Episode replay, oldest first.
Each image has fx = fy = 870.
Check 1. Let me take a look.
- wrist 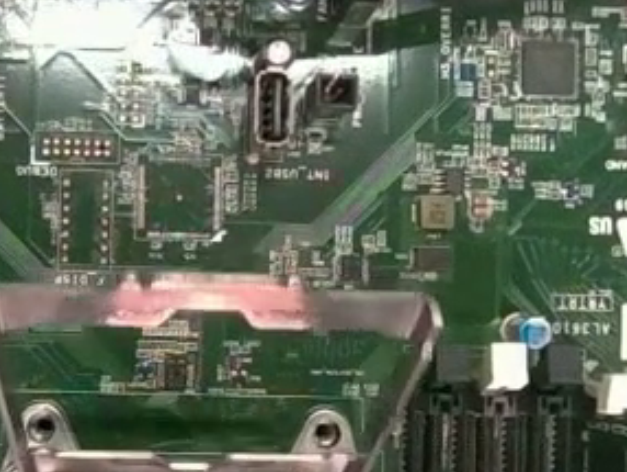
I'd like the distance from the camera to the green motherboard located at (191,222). about 174 mm
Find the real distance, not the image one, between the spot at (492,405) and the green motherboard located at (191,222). about 69 mm
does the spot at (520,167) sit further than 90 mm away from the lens yep
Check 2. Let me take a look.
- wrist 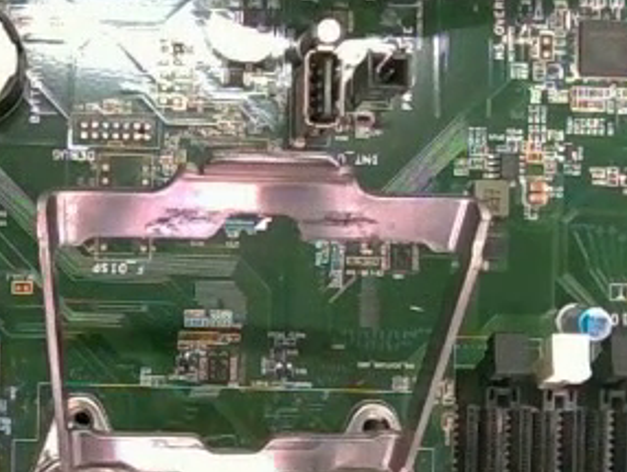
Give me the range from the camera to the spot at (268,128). about 172 mm
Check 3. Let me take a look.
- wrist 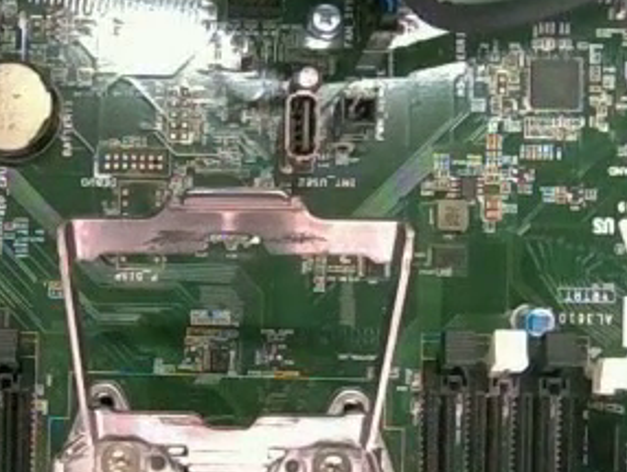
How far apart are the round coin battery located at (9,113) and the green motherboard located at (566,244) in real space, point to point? about 130 mm
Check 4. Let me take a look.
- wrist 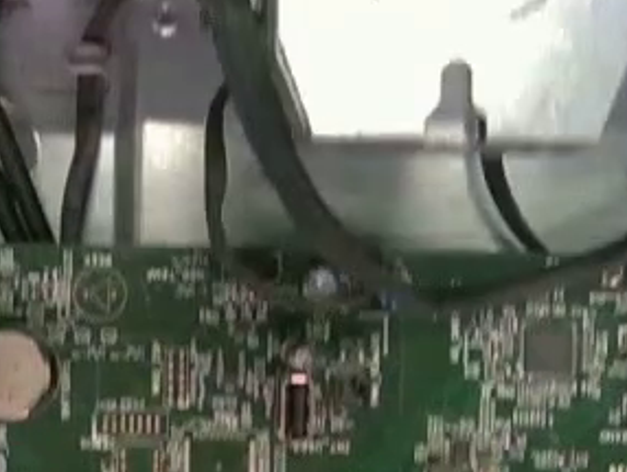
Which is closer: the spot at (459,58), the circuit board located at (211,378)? the spot at (459,58)
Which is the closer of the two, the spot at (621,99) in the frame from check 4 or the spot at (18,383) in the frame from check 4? the spot at (18,383) in the frame from check 4
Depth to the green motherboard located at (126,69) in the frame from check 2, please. about 168 mm
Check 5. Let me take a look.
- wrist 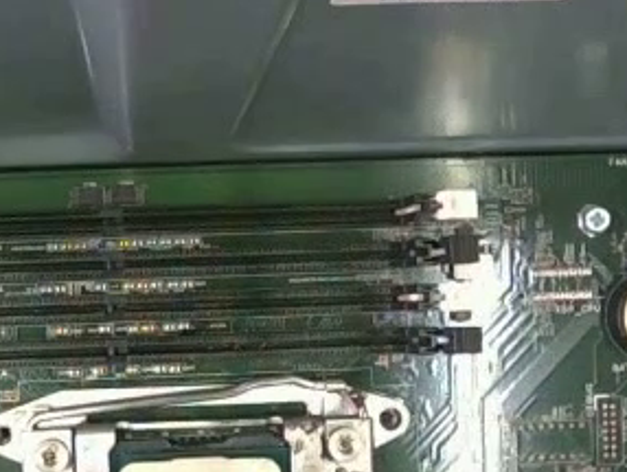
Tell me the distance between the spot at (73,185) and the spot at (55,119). about 41 mm
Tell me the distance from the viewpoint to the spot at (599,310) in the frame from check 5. about 230 mm
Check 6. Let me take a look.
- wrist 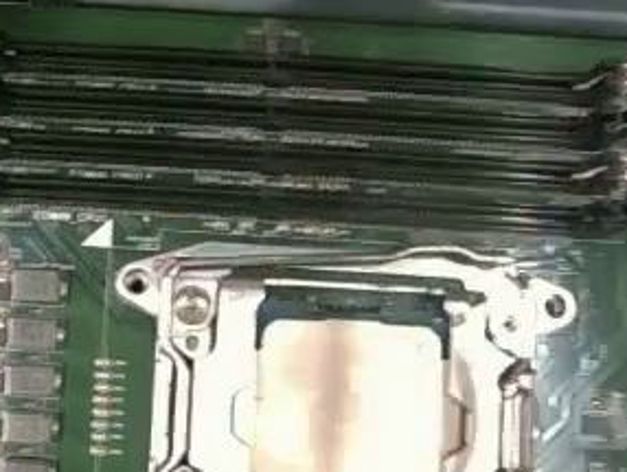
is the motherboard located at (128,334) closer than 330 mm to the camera yep
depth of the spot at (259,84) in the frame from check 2 about 172 mm
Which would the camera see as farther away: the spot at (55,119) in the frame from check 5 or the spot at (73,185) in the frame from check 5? the spot at (73,185) in the frame from check 5
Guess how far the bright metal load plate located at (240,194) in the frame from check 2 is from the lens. about 165 mm
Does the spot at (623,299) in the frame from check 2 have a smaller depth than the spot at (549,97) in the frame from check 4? nope
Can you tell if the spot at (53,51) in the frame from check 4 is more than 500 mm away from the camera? nope
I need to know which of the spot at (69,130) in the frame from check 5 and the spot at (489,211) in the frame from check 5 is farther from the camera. the spot at (489,211) in the frame from check 5
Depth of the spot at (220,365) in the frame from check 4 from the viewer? about 200 mm
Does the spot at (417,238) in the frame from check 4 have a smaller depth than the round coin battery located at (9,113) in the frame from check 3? nope
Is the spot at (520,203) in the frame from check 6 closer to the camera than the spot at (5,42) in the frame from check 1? nope
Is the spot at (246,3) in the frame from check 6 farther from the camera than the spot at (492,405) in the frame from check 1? yep
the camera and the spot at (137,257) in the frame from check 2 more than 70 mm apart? yep
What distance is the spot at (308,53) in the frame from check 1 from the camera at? about 182 mm
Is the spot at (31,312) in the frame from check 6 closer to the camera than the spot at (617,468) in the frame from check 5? yep
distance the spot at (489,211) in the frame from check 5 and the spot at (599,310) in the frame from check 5 about 37 mm
